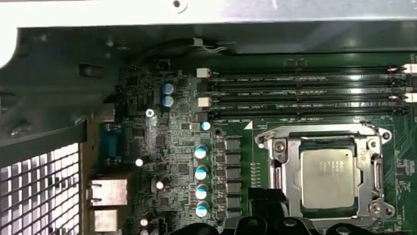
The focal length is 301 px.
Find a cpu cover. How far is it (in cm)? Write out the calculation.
Pixel: (281, 172)
Edges: (270, 177), (383, 174)
Size in the image = √((383 - 270)² + (177 - 174)²) = 113 px
Real size ≈ 8.3 cm
Depth = focal length × real size / size in the image = 301 × 8.3 / 113 = 22.1 cm
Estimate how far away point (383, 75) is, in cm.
22.4
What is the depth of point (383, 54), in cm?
22.1
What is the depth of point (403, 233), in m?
0.220
